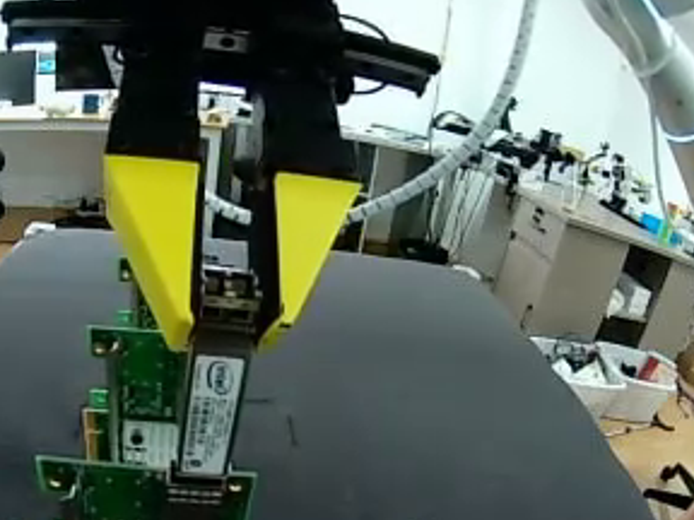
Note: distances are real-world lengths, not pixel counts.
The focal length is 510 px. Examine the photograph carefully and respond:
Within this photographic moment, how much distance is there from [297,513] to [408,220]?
9.363 feet

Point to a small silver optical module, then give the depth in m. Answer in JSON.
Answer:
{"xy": [208, 422], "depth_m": 0.110}

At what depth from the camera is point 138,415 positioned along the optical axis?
0.201 meters

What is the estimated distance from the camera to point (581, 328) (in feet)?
6.766

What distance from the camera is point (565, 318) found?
79.63 inches

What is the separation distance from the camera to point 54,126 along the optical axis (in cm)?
210.4

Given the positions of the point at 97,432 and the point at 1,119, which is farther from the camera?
the point at 1,119

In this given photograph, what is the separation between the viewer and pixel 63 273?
0.541 m

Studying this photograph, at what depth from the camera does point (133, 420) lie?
201 mm

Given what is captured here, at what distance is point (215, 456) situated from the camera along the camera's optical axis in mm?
113

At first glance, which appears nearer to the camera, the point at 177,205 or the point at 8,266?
the point at 177,205

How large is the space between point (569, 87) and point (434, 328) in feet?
10.277

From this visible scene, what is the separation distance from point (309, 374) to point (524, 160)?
1.989 m

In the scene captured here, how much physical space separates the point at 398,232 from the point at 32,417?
9.514ft

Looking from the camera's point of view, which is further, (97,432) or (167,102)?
(97,432)

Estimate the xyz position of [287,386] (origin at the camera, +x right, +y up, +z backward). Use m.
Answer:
(-0.050, -0.109, -0.429)

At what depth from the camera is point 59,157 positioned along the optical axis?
2618 millimetres

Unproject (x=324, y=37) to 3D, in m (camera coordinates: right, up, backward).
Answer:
(-0.004, 0.082, -0.176)
